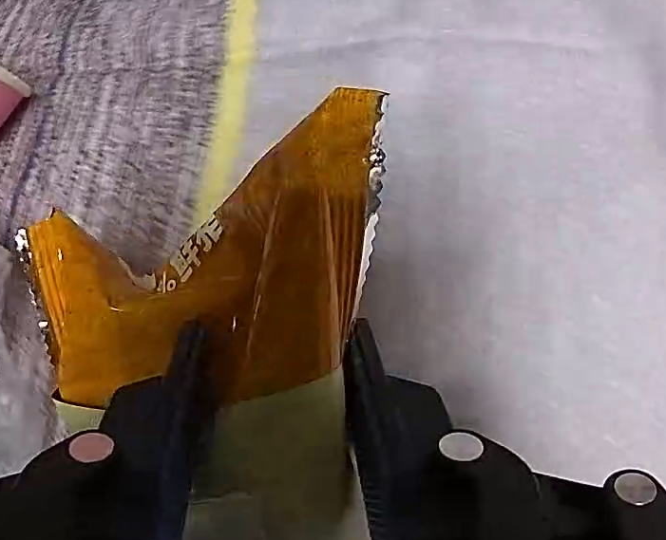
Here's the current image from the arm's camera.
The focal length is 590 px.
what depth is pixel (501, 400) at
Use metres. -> Close to 0.157 metres.
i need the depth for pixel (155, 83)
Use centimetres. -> About 20.8 centimetres.
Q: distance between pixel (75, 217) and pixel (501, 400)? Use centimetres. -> About 16.0 centimetres apart.
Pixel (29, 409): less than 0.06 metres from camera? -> No.
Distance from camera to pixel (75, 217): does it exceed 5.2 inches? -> Yes.
